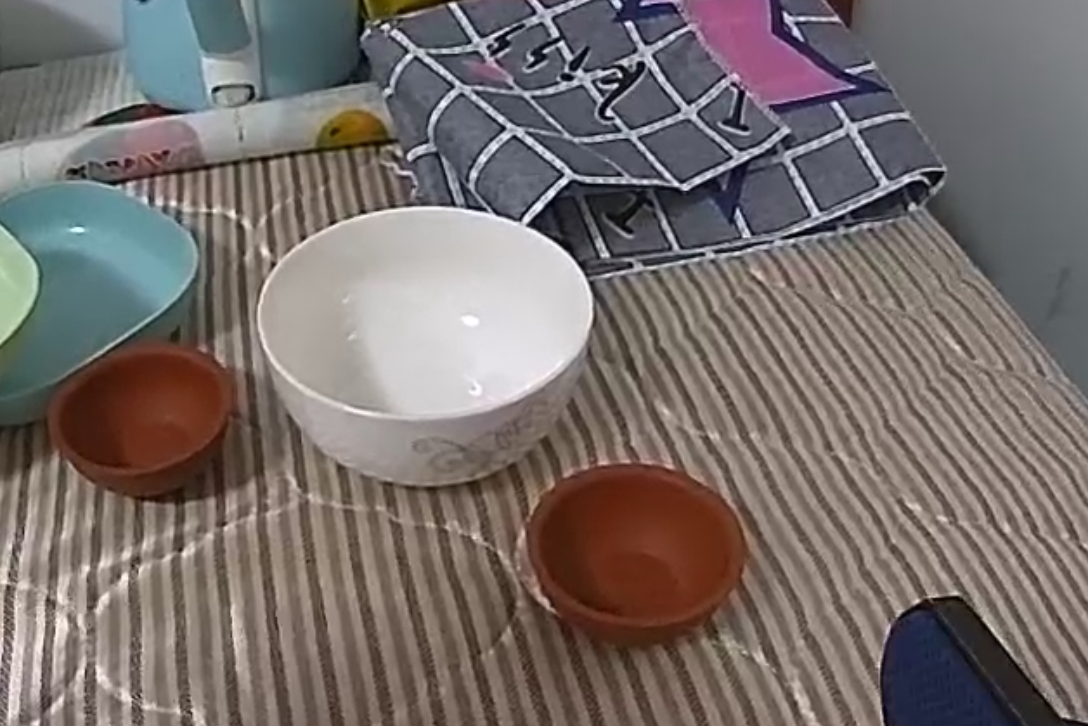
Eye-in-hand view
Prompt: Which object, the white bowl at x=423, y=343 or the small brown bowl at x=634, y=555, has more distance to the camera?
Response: Between the white bowl at x=423, y=343 and the small brown bowl at x=634, y=555, the more distant from the lens is the white bowl.

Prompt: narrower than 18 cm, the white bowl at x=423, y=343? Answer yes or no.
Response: yes

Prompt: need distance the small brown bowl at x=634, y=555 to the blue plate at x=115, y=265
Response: The real-world distance between the small brown bowl at x=634, y=555 and the blue plate at x=115, y=265 is approximately 28 cm.

